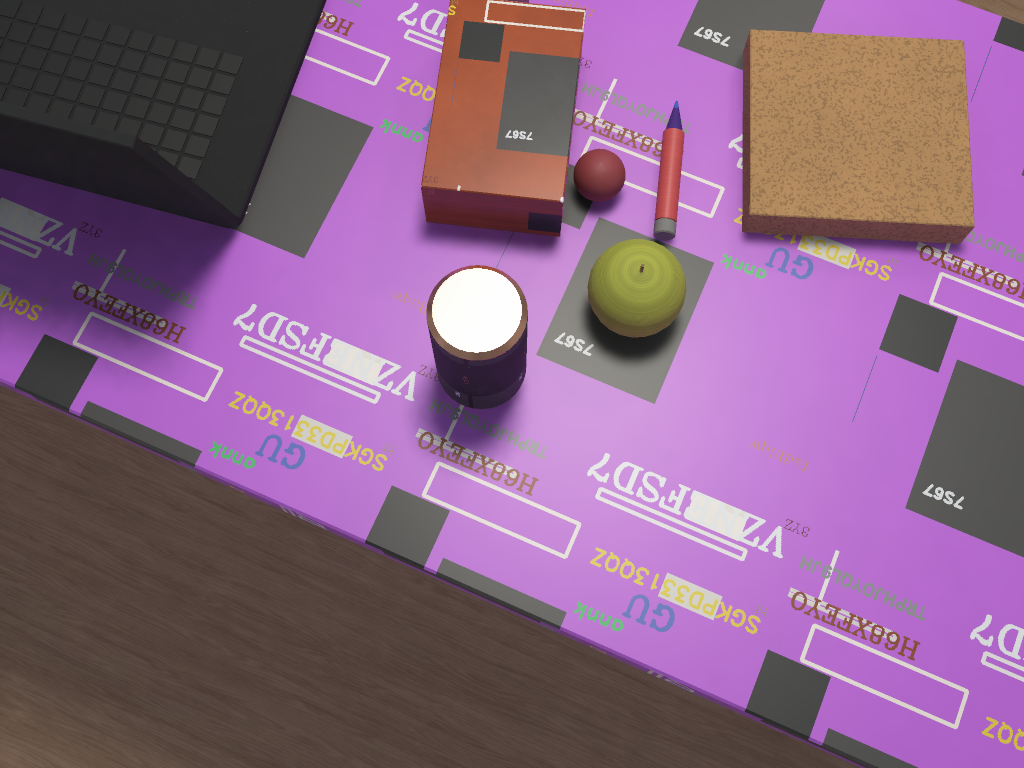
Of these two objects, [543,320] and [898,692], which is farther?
[543,320]

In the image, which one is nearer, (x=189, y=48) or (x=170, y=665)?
(x=189, y=48)

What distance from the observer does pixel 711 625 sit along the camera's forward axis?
2.772 ft

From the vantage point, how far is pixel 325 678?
1756mm

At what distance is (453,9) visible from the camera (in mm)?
920

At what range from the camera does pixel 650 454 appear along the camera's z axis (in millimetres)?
881

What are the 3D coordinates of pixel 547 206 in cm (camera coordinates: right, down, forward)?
(2.6, -12.9, 88.3)

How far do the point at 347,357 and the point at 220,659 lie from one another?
39.55 inches

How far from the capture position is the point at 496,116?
89.3 centimetres

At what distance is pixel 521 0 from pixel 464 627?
105.2 centimetres

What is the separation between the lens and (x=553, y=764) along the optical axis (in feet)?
5.646

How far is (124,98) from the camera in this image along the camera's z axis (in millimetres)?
954

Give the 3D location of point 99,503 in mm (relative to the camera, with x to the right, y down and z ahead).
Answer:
(-623, 181, 1833)

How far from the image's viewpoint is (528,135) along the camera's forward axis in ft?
2.916

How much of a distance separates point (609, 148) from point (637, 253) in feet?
0.440

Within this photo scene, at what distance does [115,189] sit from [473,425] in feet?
1.039

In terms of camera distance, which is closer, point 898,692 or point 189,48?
point 898,692
